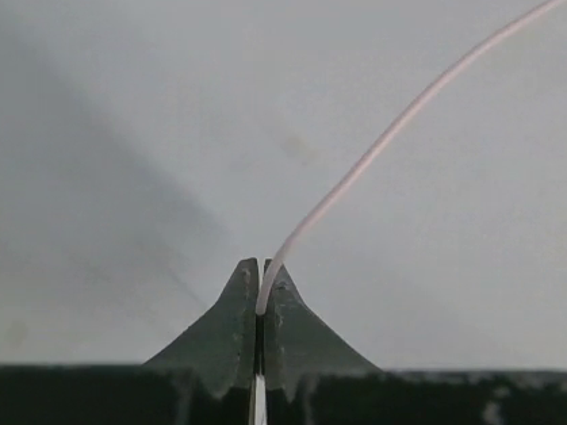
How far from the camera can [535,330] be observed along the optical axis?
210 millimetres

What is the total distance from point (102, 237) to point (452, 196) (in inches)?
5.10

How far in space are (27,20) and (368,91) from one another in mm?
113

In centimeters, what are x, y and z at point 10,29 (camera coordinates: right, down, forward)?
(-8.9, -6.0, 16.8)

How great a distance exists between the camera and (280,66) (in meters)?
0.17

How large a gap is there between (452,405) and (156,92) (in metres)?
0.16

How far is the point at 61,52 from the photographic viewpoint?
6.71 inches

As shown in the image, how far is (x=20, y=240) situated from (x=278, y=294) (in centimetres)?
13.2

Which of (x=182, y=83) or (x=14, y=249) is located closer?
(x=182, y=83)

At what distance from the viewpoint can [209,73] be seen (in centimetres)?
17.2

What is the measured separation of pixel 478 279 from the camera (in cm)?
20.1

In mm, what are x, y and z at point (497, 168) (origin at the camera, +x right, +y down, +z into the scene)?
(73, -15, 183)

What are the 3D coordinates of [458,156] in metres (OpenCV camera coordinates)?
(0.059, -0.019, 0.181)

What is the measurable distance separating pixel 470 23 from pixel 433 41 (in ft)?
0.04

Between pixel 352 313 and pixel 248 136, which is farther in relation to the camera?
pixel 352 313

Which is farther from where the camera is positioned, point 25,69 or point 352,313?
point 352,313

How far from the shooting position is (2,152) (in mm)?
185

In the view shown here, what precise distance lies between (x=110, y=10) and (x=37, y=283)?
0.11 meters

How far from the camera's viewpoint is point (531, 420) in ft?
0.11

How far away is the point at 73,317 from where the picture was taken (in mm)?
214

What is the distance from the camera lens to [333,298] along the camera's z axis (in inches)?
8.12
